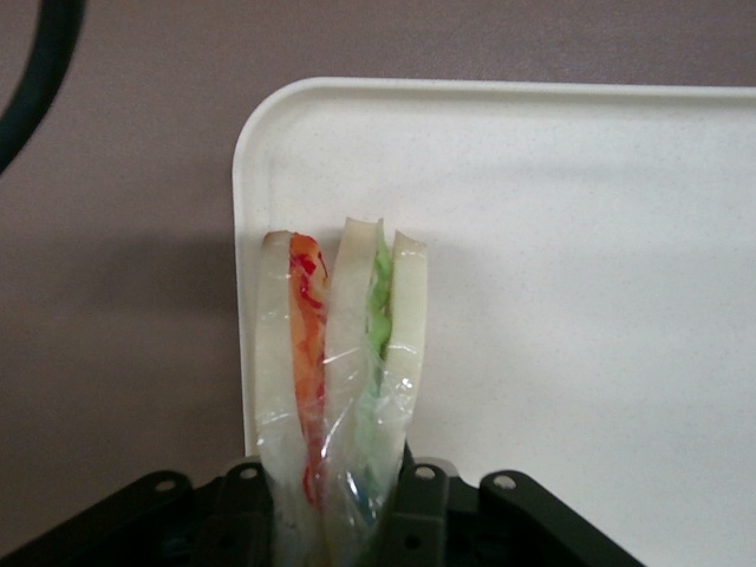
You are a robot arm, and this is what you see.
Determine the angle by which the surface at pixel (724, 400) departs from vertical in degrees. 90
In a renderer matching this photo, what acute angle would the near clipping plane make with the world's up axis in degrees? 79
